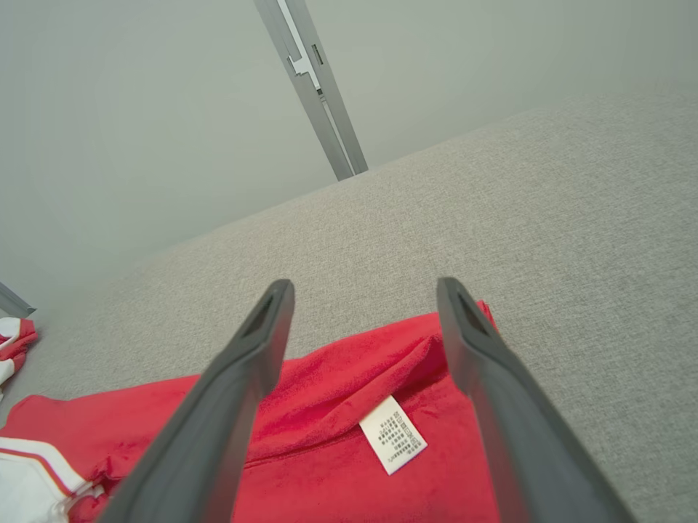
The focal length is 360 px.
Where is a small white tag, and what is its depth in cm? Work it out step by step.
Position in the image: (392, 434)
Edge pixels: (372, 448), (410, 420)
Span in the image = √((410 − 372)² + (448 − 420)²) = 47 px
True span ≈ 2.6 cm
Distance = focal length × true span / span in the image = 360 × 2.6 / 47 = 19.9 cm
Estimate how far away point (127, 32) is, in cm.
63.0
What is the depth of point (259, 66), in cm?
67.3
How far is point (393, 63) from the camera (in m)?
0.674
